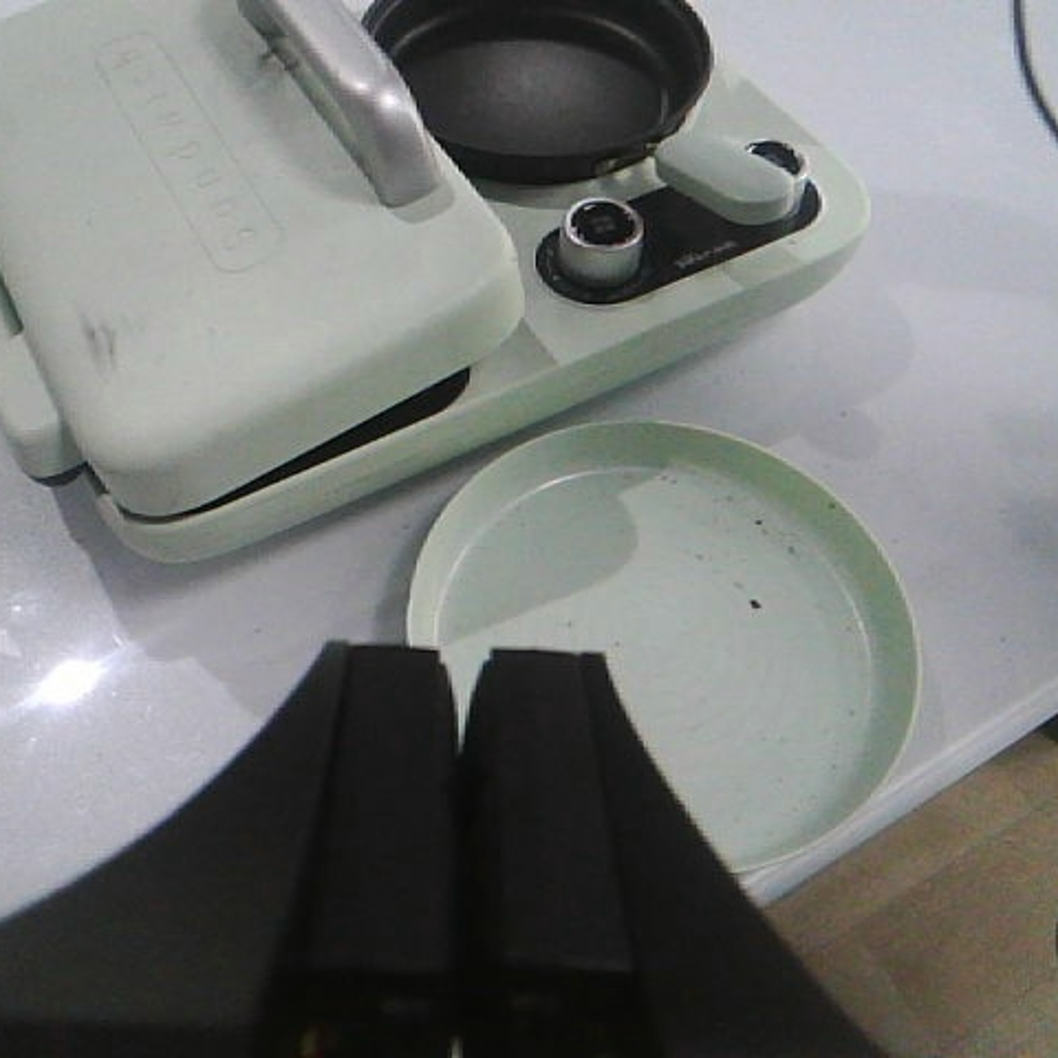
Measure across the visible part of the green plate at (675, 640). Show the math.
True size ≈ 18.4 cm
Edges: (457, 495), (902, 748)
Size in pixels = √((902 - 457)² + (748 - 495)²) = 512 px
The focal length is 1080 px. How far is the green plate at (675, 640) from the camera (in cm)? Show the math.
Depth = focal length × true size / size in pixels = 1080 × 18.4 / 512 = 38.8 cm
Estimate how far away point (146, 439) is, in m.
0.348
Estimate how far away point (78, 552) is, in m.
0.434
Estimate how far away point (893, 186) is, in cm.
56.8
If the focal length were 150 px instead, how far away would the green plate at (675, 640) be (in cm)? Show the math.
Depth = focal length × true size / size in pixels = 150 × 18.4 / 512 = 5.4 cm
